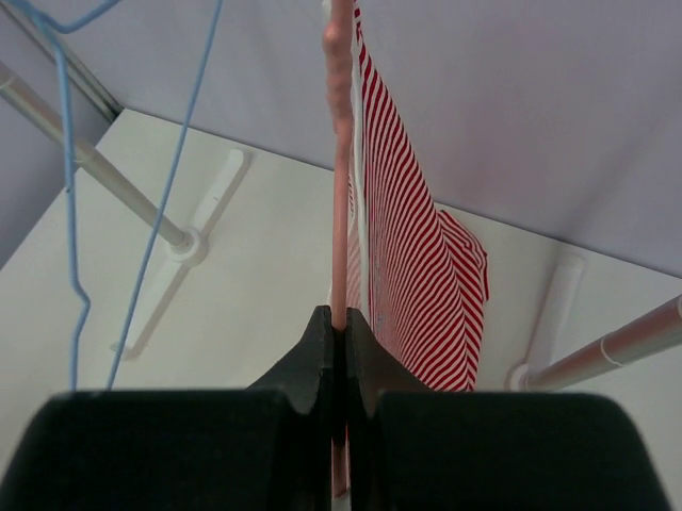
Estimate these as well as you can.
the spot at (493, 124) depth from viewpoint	44.0 cm
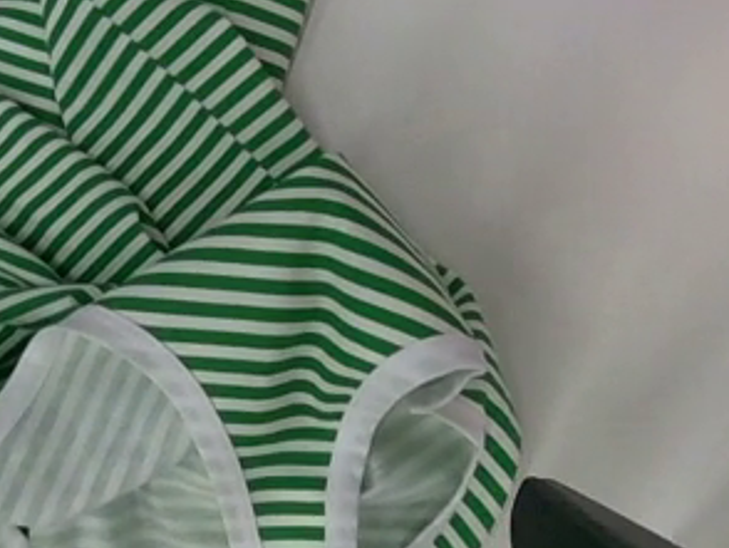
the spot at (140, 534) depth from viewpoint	38.9 cm
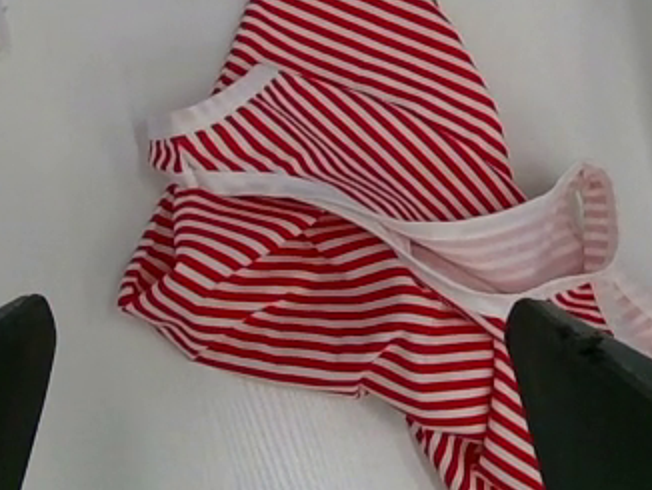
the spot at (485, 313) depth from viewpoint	39.7 cm
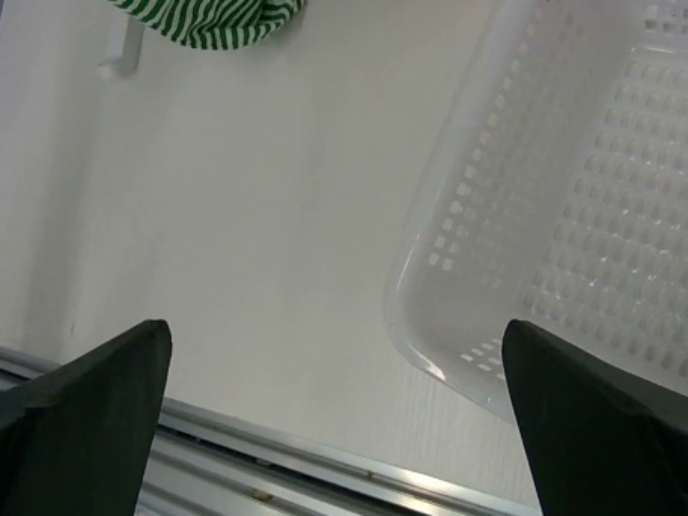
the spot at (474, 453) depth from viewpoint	39.0 cm
